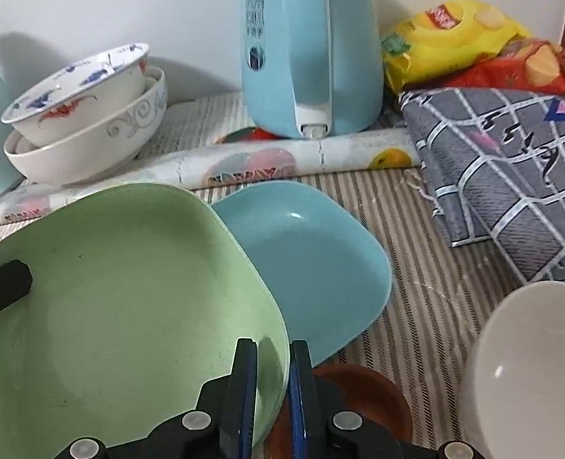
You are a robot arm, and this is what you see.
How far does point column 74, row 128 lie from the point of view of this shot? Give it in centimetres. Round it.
It's 28 cm away.

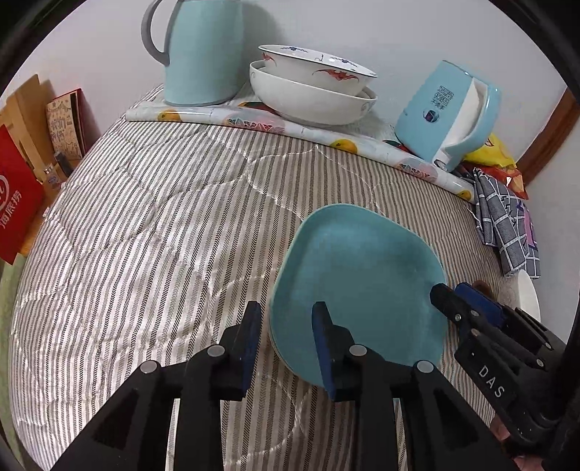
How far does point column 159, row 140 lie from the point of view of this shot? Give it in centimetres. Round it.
It's 24 cm away.

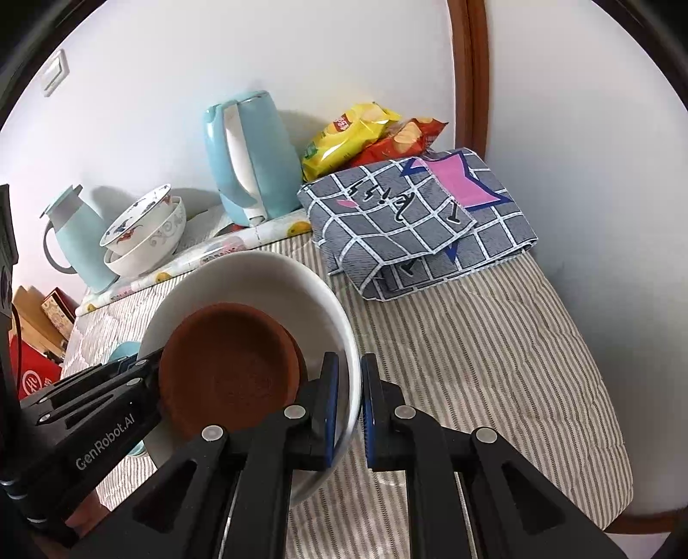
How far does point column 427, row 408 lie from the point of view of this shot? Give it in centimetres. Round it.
It's 21 cm away.

